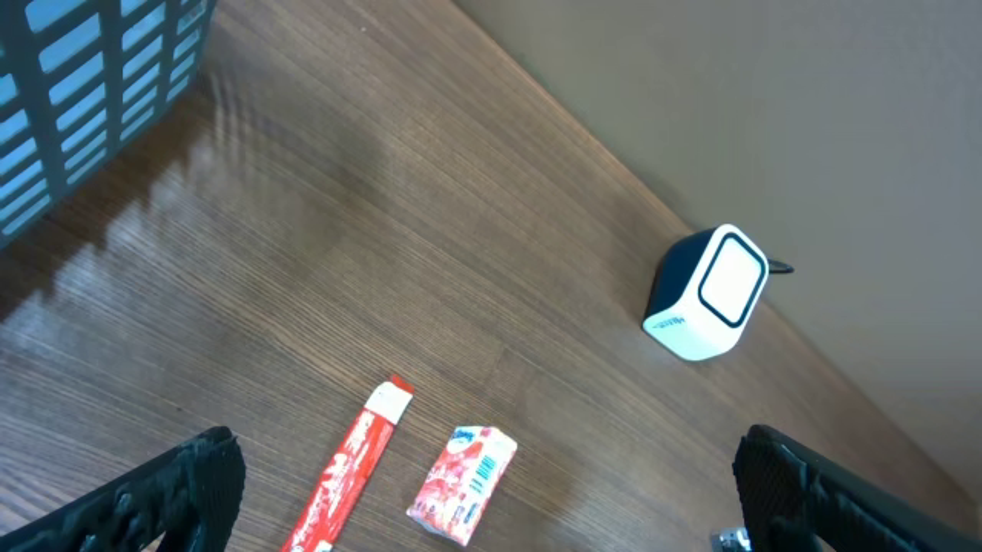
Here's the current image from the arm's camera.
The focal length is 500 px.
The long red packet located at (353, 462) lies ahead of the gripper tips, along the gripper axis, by 7 inches.
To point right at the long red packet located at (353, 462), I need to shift 4 inches left and 7 inches down.
